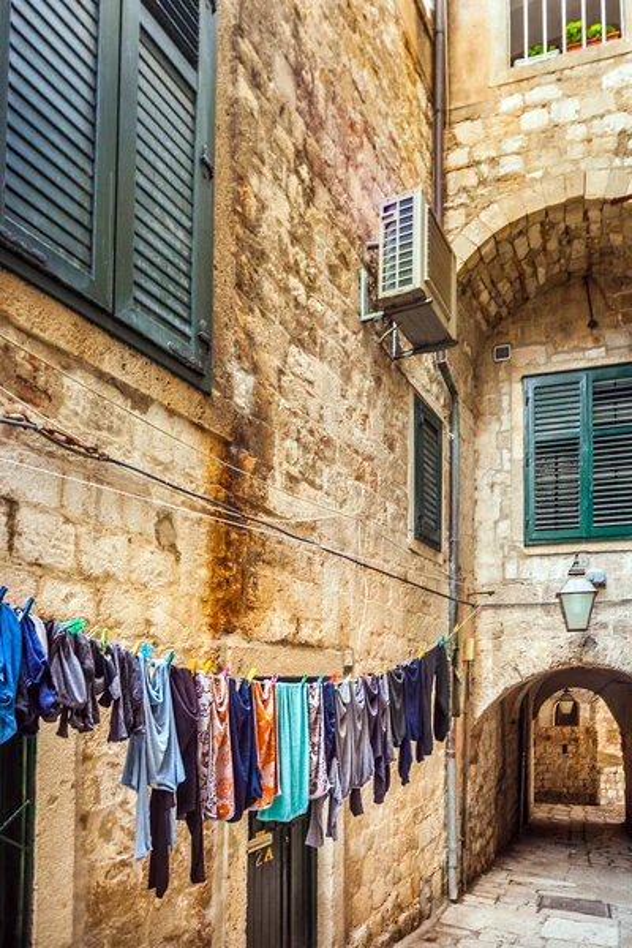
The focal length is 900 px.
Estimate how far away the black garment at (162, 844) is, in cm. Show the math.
Opposite edges: (162, 789), (160, 898)
Actual size ≈ 37.5 cm
Size in the image = √((162 - 160)² + (898 - 789)²) = 109 px
Depth = focal length × actual size / size in the image = 900 × 37.5 / 109 = 309.6 cm
